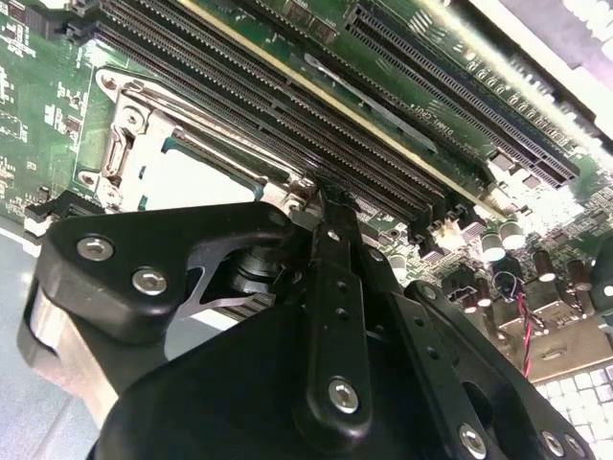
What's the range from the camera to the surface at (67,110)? 14.8 cm
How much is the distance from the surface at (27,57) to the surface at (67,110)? 2.1 cm
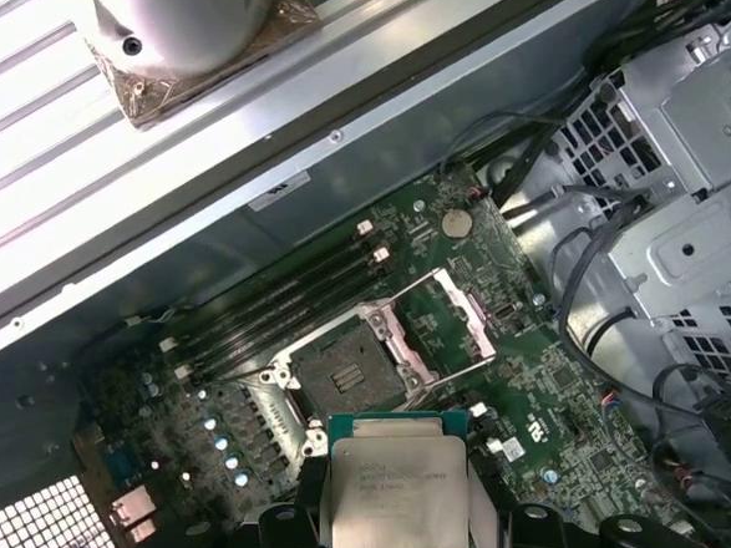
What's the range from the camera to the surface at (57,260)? 18.4 cm
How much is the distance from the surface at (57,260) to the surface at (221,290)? 15.0 cm
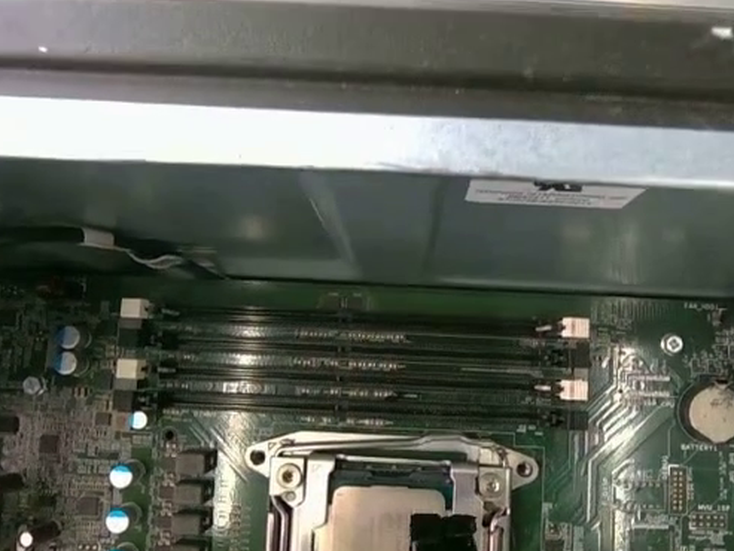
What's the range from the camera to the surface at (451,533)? 13.6 cm
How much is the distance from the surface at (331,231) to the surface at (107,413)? 12.0 cm
